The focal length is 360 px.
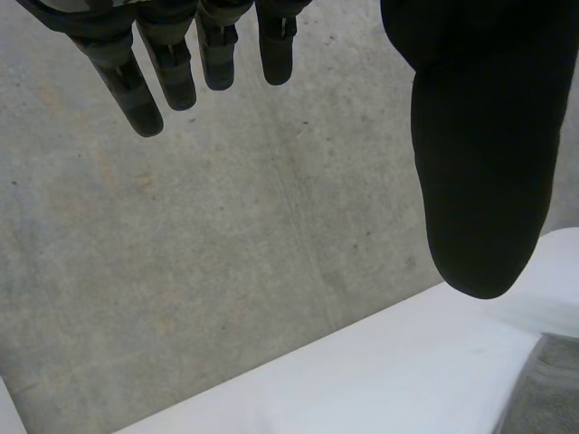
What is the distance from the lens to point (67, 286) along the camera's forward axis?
61.3cm

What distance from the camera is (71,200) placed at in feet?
2.005

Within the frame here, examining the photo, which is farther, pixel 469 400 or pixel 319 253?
pixel 319 253

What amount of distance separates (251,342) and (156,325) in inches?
7.20

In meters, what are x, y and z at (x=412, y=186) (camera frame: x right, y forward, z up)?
(0.270, 0.780, 0.073)

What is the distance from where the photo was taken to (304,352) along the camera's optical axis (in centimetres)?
70.5

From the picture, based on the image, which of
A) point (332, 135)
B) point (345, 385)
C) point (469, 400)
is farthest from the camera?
point (332, 135)

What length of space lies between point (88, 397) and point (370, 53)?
859mm

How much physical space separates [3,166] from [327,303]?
24.90 inches

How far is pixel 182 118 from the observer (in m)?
0.652

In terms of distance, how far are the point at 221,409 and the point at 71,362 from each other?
0.907ft

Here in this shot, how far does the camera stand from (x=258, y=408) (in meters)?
0.597

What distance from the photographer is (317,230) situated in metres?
0.726

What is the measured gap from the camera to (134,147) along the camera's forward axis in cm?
63.3

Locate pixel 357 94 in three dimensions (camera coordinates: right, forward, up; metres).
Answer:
(0.141, 0.739, 0.262)

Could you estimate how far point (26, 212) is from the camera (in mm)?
595

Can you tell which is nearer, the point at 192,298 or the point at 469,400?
the point at 469,400
